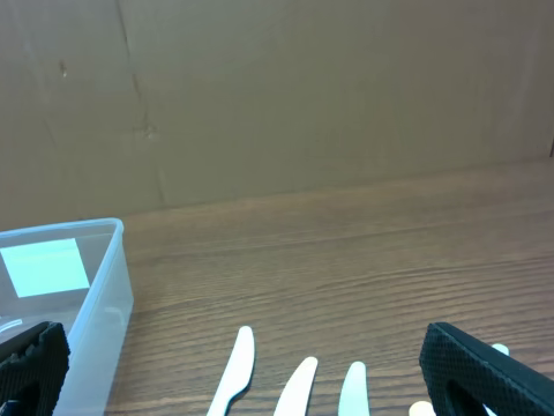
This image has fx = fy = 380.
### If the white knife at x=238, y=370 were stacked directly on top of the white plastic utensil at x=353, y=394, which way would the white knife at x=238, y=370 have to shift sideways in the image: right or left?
right

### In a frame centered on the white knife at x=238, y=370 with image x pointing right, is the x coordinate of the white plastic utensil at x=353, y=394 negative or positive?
positive

